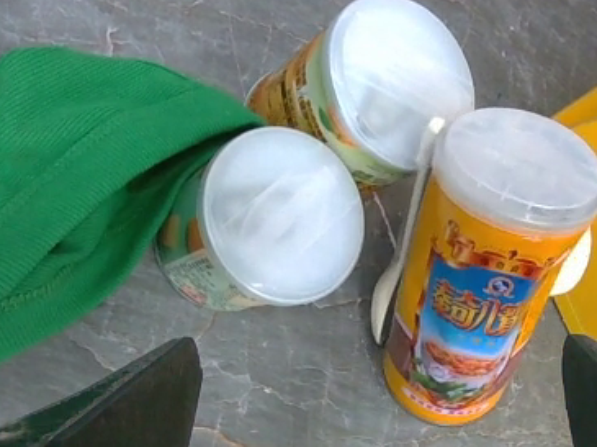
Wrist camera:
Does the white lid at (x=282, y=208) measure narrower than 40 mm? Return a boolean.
false
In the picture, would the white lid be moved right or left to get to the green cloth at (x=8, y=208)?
left
